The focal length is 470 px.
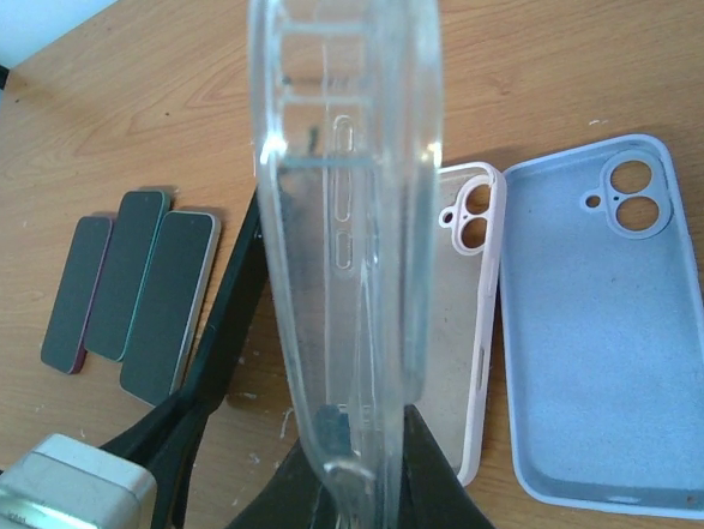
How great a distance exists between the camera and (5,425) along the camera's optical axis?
47.5cm

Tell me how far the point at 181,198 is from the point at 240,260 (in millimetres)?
180

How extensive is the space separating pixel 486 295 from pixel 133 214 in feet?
1.091

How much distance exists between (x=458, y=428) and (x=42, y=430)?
40.8 centimetres

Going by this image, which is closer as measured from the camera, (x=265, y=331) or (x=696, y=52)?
(x=696, y=52)

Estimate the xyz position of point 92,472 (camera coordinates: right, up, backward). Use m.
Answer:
(-0.081, -0.065, -0.147)

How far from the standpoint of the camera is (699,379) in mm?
173

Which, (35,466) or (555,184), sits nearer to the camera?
(35,466)

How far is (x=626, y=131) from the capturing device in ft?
0.696

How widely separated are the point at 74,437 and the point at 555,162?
16.83 inches

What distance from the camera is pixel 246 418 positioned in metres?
0.299

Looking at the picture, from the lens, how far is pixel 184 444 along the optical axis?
0.226m

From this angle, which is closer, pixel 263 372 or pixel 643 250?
pixel 643 250

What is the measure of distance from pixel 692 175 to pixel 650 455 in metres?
0.116

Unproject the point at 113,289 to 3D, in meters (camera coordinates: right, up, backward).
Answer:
(-0.206, -0.022, -0.407)

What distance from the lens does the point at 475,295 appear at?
0.222 m

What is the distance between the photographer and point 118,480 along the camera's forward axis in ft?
0.480

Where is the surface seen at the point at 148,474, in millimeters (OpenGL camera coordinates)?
(-66, -68, -153)

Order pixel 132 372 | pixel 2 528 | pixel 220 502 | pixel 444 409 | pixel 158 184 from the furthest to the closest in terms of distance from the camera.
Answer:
pixel 158 184, pixel 132 372, pixel 220 502, pixel 444 409, pixel 2 528

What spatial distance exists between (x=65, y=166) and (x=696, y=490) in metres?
0.630

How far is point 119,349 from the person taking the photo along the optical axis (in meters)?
0.382

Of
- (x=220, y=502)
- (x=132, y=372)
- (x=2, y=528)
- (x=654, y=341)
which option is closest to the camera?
(x=2, y=528)

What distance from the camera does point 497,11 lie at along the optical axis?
26.8 centimetres
